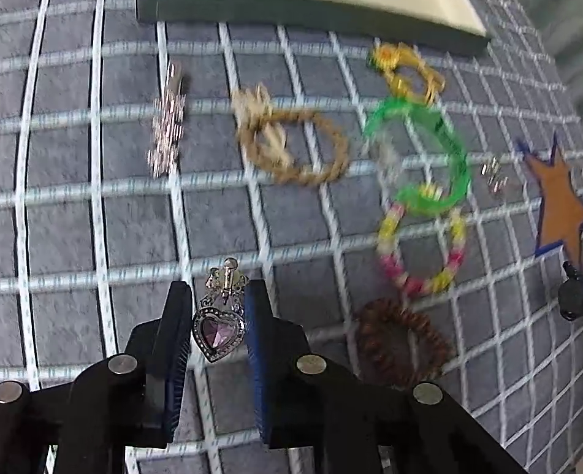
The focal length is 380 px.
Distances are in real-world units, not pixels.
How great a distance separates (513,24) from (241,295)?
18.81 inches

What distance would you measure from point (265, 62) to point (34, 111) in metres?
0.138

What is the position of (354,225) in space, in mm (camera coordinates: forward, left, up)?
(206, -34, 6)

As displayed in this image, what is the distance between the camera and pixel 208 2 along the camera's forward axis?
18.5 cm

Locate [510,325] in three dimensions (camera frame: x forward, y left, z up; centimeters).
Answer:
(23.8, -16.1, -6.7)

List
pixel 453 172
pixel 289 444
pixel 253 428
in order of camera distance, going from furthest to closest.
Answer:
pixel 453 172, pixel 253 428, pixel 289 444

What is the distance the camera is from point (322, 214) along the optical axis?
0.657ft

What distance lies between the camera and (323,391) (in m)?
0.073

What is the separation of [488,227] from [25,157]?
29.1 centimetres

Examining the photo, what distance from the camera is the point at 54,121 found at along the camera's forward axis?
0.522 feet

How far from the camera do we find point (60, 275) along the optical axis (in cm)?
14.8

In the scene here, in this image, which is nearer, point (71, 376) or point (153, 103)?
point (71, 376)

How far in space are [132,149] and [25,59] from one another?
9.1cm

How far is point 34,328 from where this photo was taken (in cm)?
13.9

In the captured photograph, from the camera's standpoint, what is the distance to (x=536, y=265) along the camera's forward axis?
0.262m

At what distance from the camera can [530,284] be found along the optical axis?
0.254 meters

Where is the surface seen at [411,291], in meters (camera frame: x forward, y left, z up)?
(0.209, -0.069, -0.032)

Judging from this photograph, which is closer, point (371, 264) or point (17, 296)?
point (17, 296)

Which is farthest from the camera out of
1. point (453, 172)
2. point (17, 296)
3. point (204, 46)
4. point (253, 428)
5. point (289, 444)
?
point (453, 172)

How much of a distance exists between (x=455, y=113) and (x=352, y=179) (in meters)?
0.122

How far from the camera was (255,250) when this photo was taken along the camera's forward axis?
183 millimetres

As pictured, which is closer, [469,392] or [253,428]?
[253,428]

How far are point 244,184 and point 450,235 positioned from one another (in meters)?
0.137
